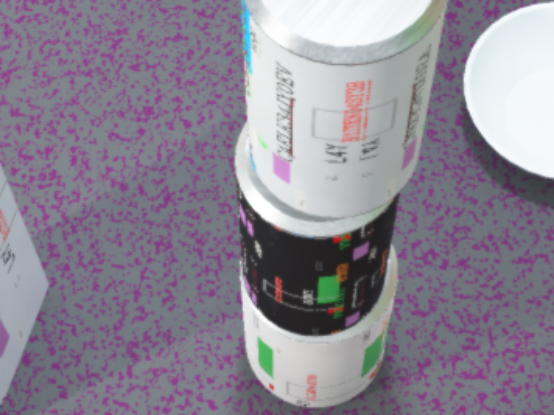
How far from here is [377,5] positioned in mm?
430

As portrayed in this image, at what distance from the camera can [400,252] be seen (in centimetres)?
78.0

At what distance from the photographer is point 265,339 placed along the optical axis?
67.2cm

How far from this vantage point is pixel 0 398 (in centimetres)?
73.8

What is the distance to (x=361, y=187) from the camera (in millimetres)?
508

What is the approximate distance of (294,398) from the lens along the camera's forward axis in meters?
0.730

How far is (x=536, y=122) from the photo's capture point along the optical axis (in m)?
0.809
